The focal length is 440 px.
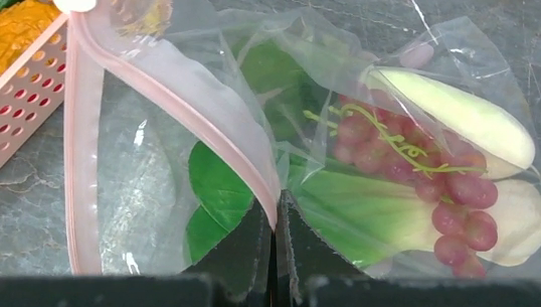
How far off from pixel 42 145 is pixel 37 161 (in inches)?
0.52

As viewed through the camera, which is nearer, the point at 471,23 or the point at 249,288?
the point at 249,288

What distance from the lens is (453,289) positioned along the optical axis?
0.033 meters

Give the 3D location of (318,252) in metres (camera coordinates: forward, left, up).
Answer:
(0.091, -0.010, -0.021)

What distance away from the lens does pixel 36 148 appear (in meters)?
0.348

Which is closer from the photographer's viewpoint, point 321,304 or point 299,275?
point 321,304

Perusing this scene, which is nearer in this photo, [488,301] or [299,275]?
[488,301]

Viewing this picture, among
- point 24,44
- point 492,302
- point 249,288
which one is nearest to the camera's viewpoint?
point 492,302

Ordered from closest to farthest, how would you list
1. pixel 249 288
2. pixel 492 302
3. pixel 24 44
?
pixel 492 302
pixel 249 288
pixel 24 44

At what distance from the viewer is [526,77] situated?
0.337 meters

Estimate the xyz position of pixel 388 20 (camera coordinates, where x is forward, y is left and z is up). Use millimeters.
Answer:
(346, -95, 107)

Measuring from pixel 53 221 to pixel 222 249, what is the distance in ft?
0.974

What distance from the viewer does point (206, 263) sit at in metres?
0.086

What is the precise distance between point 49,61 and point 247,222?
0.242 m

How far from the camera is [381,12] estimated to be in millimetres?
347

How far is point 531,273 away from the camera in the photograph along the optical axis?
320mm

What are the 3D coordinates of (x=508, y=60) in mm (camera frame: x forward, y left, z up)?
(339, -189, 74)

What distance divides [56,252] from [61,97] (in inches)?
4.72

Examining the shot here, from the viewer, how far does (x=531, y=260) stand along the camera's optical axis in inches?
12.60

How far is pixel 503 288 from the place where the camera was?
33 millimetres

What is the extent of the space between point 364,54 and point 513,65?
0.118 m

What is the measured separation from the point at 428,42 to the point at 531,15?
0.087 meters

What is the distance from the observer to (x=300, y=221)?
0.111 metres
